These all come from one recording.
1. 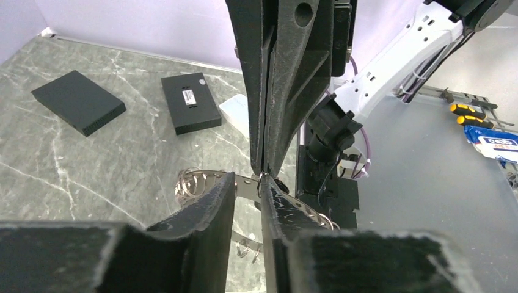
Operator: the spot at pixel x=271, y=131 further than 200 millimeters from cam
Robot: No.
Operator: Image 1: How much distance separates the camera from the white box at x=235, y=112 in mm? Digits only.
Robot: 591
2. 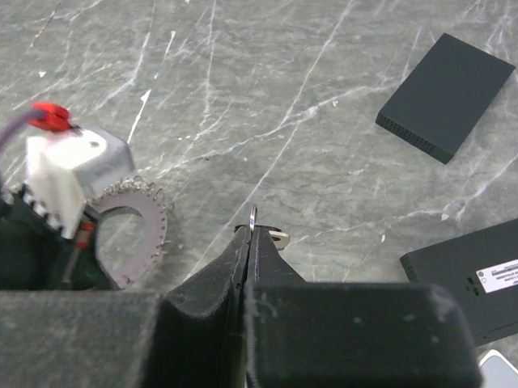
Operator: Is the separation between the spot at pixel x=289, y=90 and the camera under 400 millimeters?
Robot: No.
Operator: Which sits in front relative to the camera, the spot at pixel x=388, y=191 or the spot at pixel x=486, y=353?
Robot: spot at pixel x=486, y=353
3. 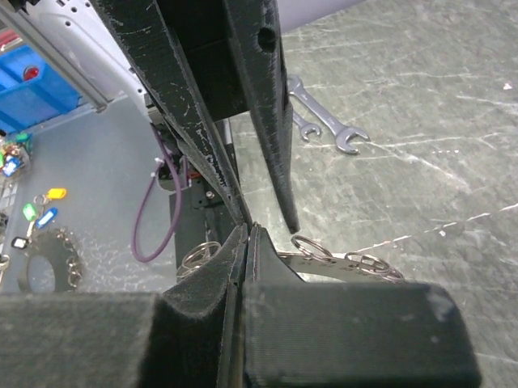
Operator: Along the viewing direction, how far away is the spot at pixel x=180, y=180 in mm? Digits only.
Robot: 618
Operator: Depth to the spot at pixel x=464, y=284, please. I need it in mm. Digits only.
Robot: 408
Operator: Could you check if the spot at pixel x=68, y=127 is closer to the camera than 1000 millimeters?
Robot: Yes.
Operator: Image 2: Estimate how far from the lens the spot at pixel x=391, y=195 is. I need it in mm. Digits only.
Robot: 405
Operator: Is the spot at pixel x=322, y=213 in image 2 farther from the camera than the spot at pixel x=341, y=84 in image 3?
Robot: No.
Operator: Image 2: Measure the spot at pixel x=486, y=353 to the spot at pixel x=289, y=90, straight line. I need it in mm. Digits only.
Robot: 370
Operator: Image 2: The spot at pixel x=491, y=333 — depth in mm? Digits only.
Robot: 319
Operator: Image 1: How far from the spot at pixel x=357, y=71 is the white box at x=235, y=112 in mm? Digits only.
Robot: 373
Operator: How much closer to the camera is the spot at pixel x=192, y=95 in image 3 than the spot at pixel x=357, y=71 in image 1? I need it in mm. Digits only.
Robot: 579
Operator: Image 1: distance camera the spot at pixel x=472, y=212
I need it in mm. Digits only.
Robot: 547
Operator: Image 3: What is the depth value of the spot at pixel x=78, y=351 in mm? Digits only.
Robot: 31
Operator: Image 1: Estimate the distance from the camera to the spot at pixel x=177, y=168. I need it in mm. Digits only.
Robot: 512
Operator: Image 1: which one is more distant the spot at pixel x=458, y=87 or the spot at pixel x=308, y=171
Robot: spot at pixel x=458, y=87
